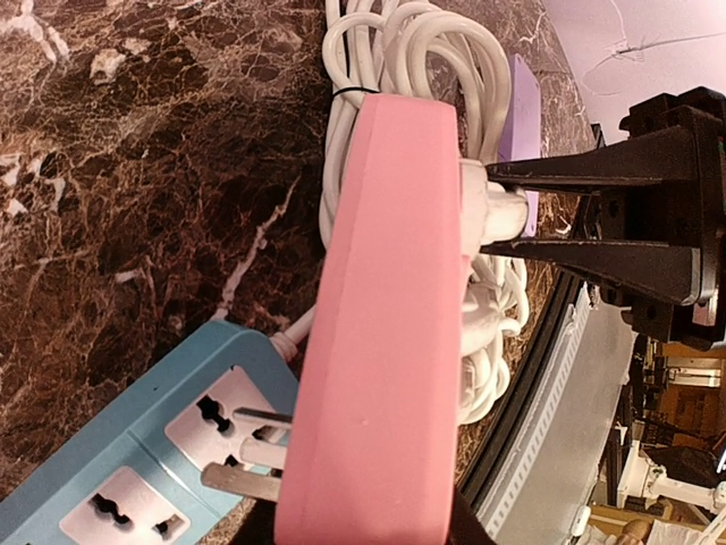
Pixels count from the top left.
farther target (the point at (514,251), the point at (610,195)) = The point at (610,195)
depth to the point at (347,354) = 7.1cm
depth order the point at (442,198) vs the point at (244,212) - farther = The point at (244,212)
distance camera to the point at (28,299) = 9.9cm
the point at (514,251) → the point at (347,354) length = 7.7cm
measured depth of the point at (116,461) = 9.2cm
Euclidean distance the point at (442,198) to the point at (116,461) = 11.8cm
